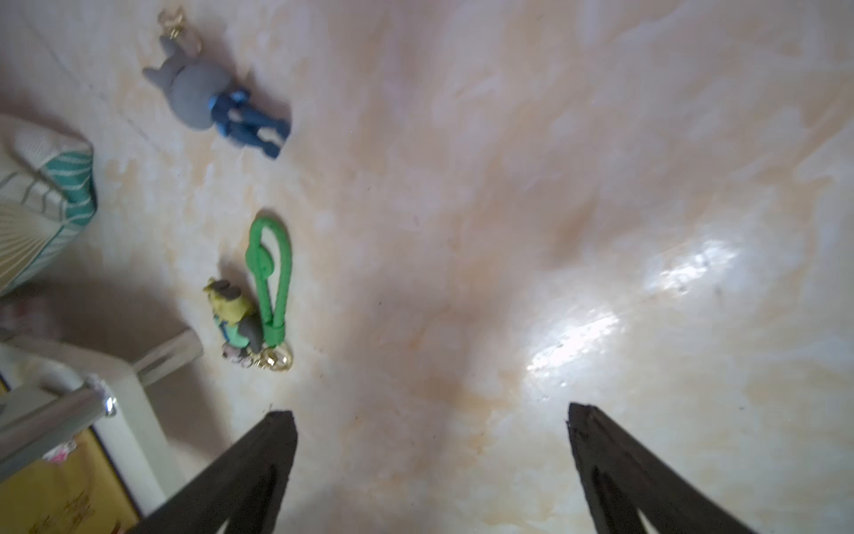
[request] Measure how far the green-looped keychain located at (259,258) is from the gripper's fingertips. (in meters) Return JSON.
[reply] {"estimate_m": 0.166}
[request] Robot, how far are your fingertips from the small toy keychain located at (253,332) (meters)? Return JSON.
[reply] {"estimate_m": 0.169}
